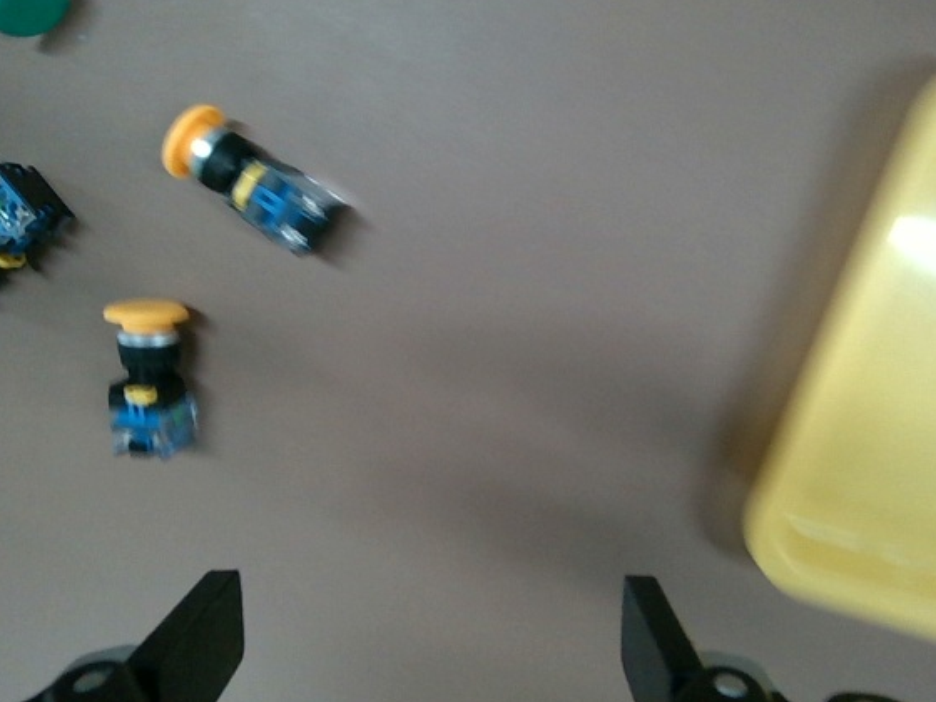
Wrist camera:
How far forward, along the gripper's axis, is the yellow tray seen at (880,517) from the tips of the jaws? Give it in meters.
Something like 0.173 meters.
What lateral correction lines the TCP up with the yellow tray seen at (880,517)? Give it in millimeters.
Looks like 226 millimeters right.
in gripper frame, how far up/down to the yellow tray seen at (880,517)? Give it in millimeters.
You'd move 48 millimeters down.
